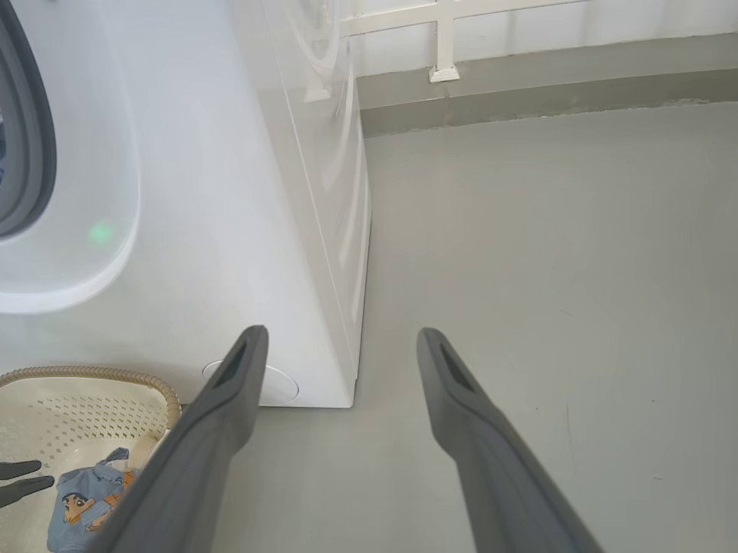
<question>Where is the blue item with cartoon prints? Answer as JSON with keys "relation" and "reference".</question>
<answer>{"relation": "in", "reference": "basket"}</answer>
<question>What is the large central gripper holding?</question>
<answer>The large central gripper is holding nothing; its jaws are open and empty.</answer>
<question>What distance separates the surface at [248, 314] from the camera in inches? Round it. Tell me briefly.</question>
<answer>Approximately 12 in.</answer>
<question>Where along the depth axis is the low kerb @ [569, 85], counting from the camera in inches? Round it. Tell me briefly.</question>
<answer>Looks like 33 in.</answer>
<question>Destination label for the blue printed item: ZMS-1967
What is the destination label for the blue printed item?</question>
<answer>ZMS-1967</answer>
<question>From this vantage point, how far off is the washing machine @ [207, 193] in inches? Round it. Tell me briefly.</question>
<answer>Approximately 8 in.</answer>
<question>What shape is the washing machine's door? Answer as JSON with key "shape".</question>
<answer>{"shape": "round"}</answer>
